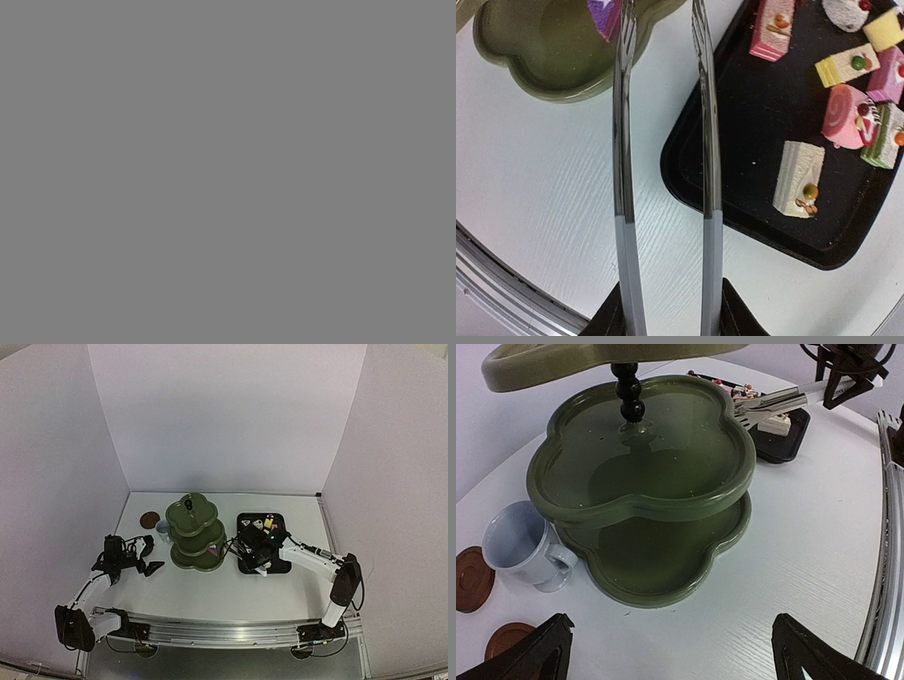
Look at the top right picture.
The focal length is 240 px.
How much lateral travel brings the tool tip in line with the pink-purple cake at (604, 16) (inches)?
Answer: Roughly 2.3 in left for the pink-purple cake at (604, 16).
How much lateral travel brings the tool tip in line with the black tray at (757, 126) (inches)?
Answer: Roughly 3.1 in right for the black tray at (757, 126).
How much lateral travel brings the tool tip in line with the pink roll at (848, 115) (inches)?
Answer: Roughly 6.0 in right for the pink roll at (848, 115).
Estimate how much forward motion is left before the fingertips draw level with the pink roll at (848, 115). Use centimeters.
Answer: Close to 11.0 cm.
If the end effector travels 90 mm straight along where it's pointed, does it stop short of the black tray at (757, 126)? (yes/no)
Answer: Yes.
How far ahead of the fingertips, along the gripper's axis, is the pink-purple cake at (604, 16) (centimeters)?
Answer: I'd say 15.7 cm.
